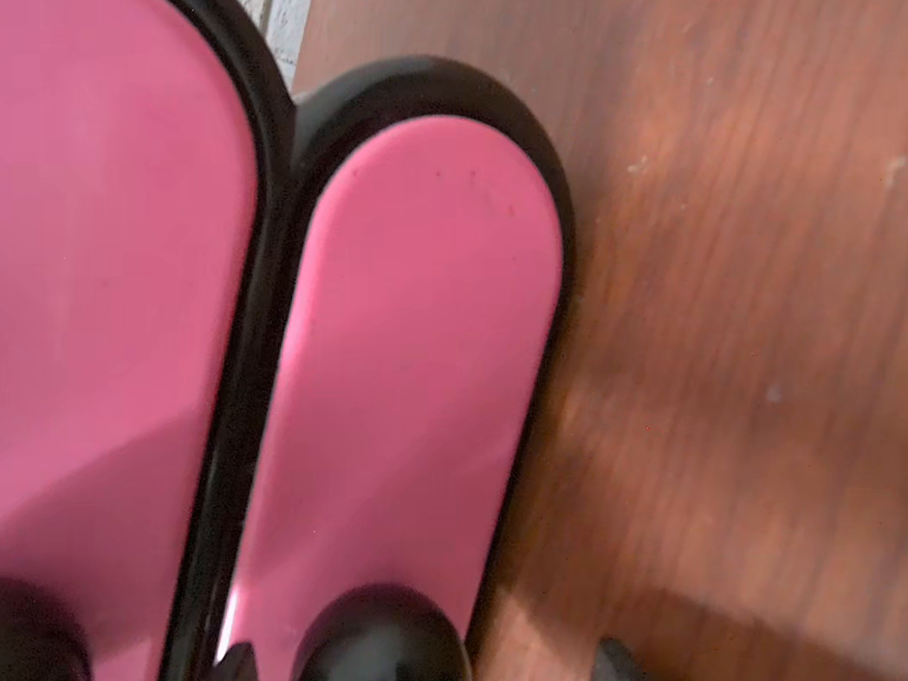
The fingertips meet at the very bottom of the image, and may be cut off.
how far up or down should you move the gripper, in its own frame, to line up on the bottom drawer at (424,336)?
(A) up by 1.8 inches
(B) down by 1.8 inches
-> (A)
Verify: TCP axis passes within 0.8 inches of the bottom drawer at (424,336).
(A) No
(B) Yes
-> (A)
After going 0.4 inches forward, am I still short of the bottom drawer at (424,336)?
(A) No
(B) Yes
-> (B)
